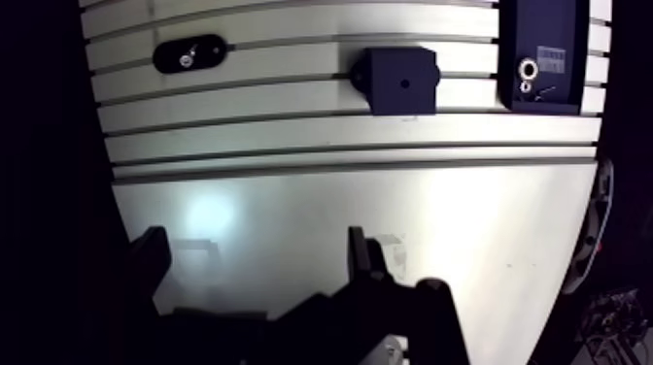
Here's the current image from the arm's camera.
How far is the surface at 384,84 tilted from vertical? 89 deg.
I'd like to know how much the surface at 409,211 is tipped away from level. 0 deg.
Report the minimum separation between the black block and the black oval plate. 6.3 in.
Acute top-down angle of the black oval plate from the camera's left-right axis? 3 deg.
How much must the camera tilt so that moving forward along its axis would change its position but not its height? 67 deg.
